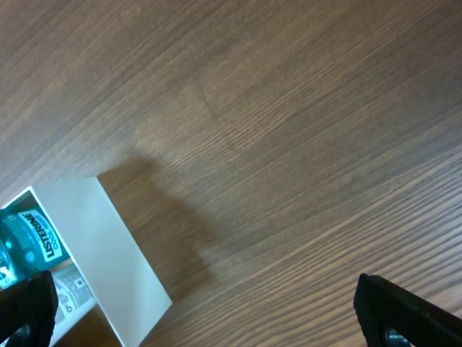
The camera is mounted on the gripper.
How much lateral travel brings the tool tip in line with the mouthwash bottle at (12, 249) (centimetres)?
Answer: left 17.7 centimetres
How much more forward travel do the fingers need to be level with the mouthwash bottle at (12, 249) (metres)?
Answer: ~0.145 metres
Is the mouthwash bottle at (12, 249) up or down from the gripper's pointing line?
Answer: down
